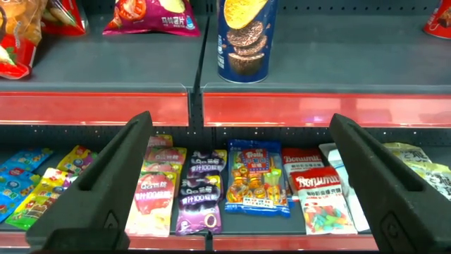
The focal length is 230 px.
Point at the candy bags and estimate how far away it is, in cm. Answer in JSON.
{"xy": [257, 176], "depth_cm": 62.7}
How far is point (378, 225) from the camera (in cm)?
8.6
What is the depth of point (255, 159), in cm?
66.3
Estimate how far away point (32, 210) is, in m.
0.623
